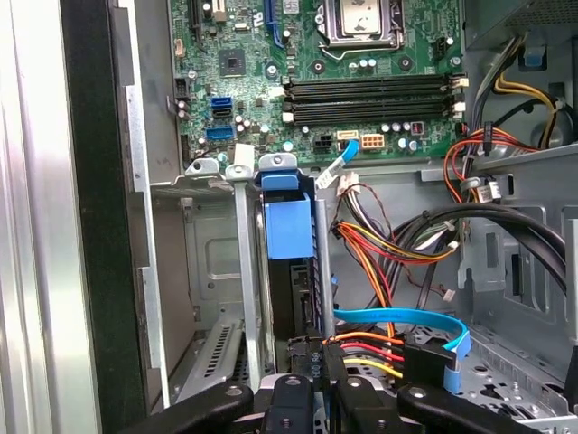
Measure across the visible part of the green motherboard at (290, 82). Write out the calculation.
Physical size ≈ 23.7 cm
Opposite edges: (175, 82), (463, 82)
Size in the image = 463 − 175 = 288 px
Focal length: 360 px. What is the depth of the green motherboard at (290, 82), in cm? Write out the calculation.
Distance = focal length × physical size / size in the image = 360 × 23.7 / 288 = 29.6 cm
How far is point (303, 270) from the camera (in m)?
0.17
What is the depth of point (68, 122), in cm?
14.4
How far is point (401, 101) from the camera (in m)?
0.30
